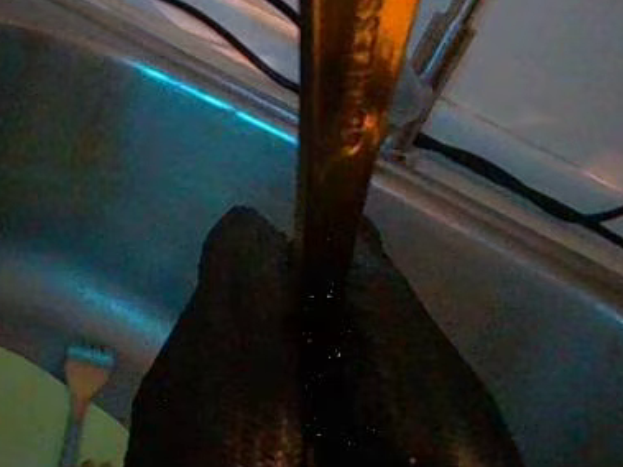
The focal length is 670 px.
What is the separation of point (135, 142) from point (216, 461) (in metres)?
0.337

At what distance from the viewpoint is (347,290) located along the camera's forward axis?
0.246ft

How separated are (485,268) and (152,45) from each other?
0.232m

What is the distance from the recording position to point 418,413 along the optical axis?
0.063 metres

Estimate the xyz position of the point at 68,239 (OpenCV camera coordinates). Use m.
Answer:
(-0.148, 0.004, 0.386)

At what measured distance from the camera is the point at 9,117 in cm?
33.8

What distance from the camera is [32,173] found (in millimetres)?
361

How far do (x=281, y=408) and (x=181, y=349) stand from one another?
13mm

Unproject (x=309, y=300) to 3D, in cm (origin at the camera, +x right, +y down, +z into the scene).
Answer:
(0.0, 0.7, 7.6)

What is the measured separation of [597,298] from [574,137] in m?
0.126

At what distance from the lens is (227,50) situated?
1.430ft

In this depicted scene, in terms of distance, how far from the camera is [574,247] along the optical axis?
1.390 ft

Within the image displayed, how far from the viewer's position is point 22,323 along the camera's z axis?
36.9cm

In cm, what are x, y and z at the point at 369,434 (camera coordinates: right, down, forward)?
(0.5, 1.9, 6.4)

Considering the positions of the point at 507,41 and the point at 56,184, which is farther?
the point at 507,41

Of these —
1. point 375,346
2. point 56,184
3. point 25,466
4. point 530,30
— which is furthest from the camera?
point 530,30

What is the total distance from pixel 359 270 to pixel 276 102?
0.328 metres

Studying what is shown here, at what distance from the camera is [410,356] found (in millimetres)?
68

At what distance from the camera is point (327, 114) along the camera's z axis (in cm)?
6.1

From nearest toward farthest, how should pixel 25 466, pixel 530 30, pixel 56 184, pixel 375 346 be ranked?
pixel 375 346
pixel 25 466
pixel 56 184
pixel 530 30

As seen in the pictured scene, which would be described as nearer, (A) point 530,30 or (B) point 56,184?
(B) point 56,184

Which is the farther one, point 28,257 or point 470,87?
point 470,87

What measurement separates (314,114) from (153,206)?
1.113 ft
